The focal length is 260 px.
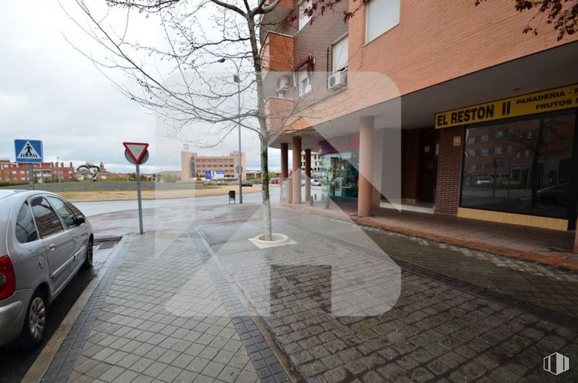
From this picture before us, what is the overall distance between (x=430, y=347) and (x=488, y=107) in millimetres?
7836

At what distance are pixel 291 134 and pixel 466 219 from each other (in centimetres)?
730

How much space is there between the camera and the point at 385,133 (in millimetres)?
11984

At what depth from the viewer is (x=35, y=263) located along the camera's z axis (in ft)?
9.00

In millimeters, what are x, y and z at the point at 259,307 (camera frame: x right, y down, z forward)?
(-370, 1465, 3350)

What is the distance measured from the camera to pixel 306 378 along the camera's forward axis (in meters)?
2.15

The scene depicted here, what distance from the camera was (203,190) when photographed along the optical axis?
124ft

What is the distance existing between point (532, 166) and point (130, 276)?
9.84m

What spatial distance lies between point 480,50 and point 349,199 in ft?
34.5

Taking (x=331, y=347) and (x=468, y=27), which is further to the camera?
(x=468, y=27)

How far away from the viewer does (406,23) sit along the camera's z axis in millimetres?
6109

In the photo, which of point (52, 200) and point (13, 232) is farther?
point (52, 200)

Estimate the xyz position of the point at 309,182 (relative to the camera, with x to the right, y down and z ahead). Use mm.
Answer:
(1190, -529, 15555)

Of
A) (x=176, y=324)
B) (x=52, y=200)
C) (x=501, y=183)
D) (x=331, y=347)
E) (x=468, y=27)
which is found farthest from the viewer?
(x=501, y=183)

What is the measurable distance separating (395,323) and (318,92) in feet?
30.7

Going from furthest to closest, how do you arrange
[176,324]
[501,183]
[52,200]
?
[501,183]
[52,200]
[176,324]

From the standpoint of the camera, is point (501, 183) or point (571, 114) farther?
point (501, 183)

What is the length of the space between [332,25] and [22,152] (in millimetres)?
10448

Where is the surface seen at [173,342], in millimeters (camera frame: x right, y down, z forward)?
(-1171, 1527, 2686)

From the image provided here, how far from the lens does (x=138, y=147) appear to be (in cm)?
790

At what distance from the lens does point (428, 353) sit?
2.42 meters

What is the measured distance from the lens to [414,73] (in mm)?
5867

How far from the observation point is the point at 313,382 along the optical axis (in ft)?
6.91
